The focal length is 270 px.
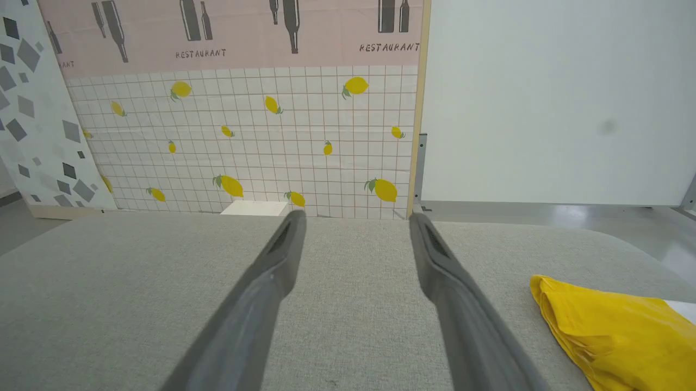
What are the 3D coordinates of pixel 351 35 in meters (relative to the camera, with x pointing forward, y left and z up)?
(0.787, -0.008, 0.473)

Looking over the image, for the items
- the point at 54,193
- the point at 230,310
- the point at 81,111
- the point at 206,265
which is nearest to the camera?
the point at 230,310

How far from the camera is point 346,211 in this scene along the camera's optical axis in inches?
40.78

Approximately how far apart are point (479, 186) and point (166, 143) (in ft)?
4.134

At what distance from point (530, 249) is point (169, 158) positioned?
1.174 m

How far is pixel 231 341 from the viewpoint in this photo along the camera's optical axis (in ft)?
0.199

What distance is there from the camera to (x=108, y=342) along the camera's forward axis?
25.8 centimetres

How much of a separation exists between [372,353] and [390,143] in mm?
746

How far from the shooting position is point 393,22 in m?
0.764

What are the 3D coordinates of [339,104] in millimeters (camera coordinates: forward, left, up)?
(875, 32, 295)

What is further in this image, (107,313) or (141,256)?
(141,256)

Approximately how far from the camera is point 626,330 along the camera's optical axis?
22.9 cm

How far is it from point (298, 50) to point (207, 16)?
29.5 cm

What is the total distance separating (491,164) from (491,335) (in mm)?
1173

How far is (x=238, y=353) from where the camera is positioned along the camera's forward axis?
6.0 centimetres

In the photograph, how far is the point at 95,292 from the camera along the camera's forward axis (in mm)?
318

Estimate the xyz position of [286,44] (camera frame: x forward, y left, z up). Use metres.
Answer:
(0.814, 0.190, 0.462)

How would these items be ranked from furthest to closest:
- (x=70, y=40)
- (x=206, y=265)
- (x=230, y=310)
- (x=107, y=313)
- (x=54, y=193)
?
(x=54, y=193), (x=70, y=40), (x=206, y=265), (x=107, y=313), (x=230, y=310)

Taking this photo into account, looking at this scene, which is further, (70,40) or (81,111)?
(81,111)

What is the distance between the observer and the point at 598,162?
103.5cm

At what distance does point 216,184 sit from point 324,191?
435 millimetres

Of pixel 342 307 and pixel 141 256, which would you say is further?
pixel 141 256

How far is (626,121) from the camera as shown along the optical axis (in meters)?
0.961
